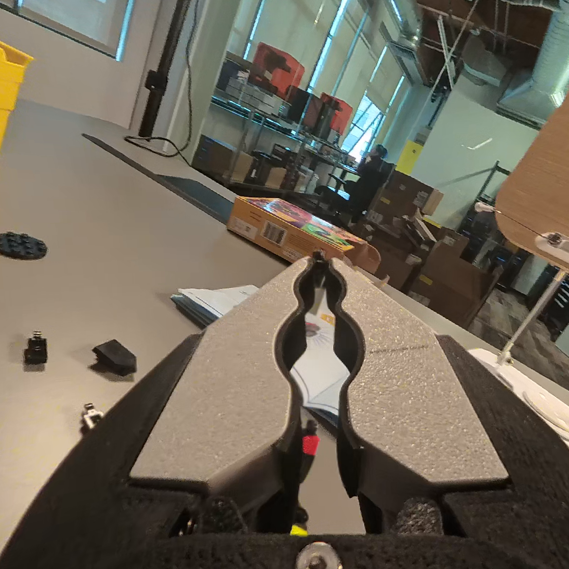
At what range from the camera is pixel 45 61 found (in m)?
2.811

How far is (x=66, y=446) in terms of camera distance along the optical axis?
0.567 ft

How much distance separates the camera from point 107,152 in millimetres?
625

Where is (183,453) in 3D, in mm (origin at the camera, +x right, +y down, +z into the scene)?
(-17, 30, 70)

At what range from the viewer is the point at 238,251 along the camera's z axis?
468 millimetres

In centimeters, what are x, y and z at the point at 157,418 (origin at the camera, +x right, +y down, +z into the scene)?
(-2.4, 2.6, 7.7)

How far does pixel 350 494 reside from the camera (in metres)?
0.196

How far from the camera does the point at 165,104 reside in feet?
10.951

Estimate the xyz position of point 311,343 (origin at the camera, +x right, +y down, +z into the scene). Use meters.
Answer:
(0.023, 0.047, 0.304)

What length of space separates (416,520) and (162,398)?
53 millimetres

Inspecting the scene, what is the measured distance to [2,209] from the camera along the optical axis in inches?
13.30

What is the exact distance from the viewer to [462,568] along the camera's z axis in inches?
1.84

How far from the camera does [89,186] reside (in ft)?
1.513
